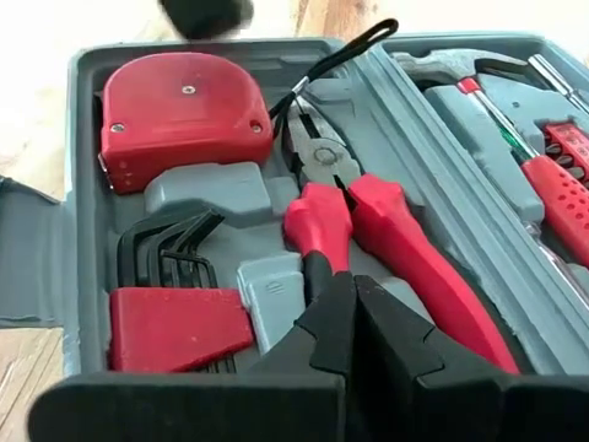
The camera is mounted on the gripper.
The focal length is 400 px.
[INFO] depth margin pixel (428, 103) over pixel (406, 378): 10.6cm.
[INFO] pixel (340, 230) observed depth: 12.9cm.
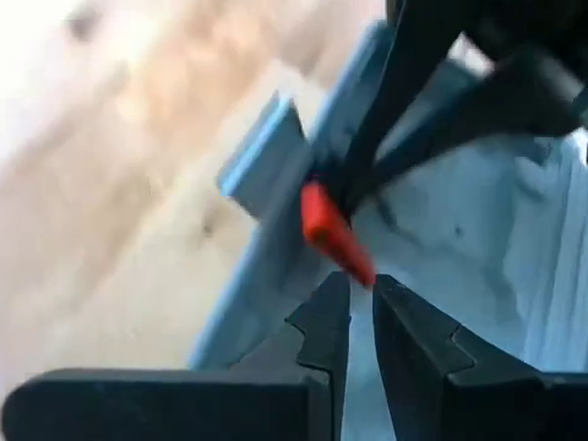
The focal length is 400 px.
[INFO] depth margin pixel (529, 271) over pixel (93, 282): 2.8cm.
[INFO] pixel (162, 137) observed depth: 17.0cm.
